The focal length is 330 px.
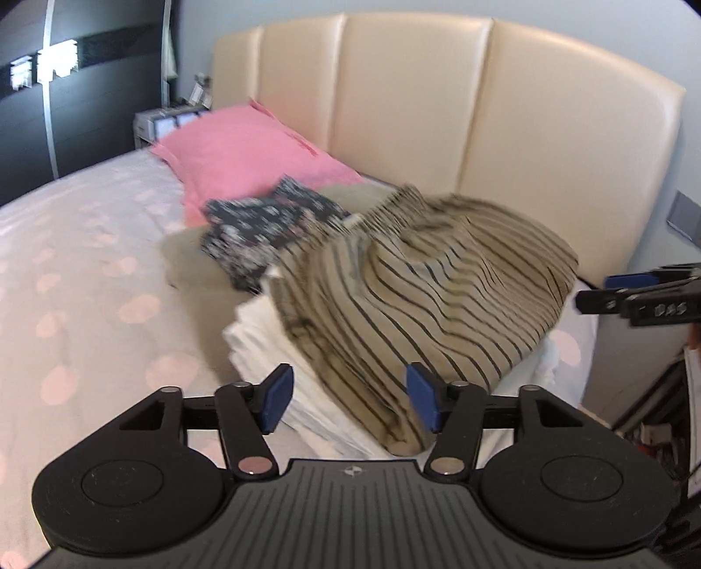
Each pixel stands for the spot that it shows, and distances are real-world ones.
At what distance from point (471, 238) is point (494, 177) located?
1.700ft

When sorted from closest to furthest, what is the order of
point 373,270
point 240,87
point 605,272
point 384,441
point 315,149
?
point 384,441
point 373,270
point 605,272
point 315,149
point 240,87

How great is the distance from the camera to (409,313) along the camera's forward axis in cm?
20.3

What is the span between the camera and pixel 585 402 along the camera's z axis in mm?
781

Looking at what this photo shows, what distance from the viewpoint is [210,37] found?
48.94 inches

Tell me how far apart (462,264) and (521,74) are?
589 millimetres

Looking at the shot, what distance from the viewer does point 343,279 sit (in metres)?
0.217

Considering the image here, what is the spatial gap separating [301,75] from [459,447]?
1.134 meters

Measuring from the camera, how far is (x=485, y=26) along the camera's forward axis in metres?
0.503

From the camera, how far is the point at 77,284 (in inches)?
16.58

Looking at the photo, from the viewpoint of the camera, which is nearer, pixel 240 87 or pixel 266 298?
pixel 266 298

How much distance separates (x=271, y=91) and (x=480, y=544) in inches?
51.17

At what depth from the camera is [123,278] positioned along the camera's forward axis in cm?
45.1

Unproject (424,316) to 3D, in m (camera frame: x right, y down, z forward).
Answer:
(0.042, 0.014, 0.201)

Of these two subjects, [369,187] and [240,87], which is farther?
[240,87]

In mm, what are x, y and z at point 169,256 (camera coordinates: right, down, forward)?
(-264, -52, 407)

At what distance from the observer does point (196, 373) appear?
13.25 inches

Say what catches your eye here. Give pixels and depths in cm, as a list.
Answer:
- pink-dotted sheet (88, 272): 45.2 cm
- cream headboard (438, 110): 68.4 cm
- folded white cloth (281, 350): 23.1 cm
- dark floral garment (267, 228): 43.0 cm
- pink pillow (250, 149): 71.4 cm
- folded tan striped garment (438, 285): 22.3 cm
